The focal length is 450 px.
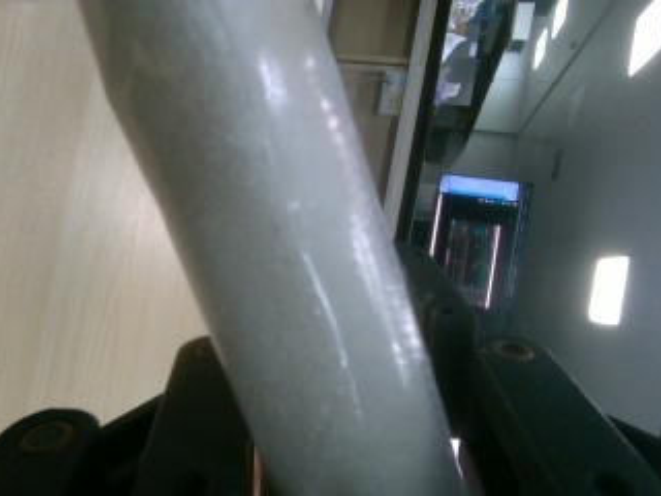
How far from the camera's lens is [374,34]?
1481 millimetres

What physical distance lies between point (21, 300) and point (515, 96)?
3674 mm

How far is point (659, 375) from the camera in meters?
2.306

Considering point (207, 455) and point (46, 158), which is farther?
point (46, 158)

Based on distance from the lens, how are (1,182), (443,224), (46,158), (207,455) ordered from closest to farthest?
(207,455), (1,182), (46,158), (443,224)

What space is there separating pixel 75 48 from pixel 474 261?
9.837 ft

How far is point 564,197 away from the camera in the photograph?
3292mm

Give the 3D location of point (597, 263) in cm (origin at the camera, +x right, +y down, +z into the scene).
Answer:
(161.3, 9.4, 284.5)

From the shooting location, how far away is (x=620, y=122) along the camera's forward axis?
276.9cm

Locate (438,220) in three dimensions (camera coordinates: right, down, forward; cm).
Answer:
(70.9, -18.4, 303.7)

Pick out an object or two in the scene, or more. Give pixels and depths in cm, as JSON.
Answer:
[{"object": "lit monitor", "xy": [476, 240], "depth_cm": 302.6}, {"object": "bag", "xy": [271, 226], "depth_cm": 5.1}]

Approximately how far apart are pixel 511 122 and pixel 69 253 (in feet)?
11.779

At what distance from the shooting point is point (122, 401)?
0.328 m

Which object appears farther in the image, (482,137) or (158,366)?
(482,137)

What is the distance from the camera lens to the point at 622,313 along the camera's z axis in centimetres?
259.9

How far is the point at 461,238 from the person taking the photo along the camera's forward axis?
303.0 centimetres

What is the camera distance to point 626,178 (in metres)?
2.670

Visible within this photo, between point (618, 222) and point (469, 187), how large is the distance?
85.0cm
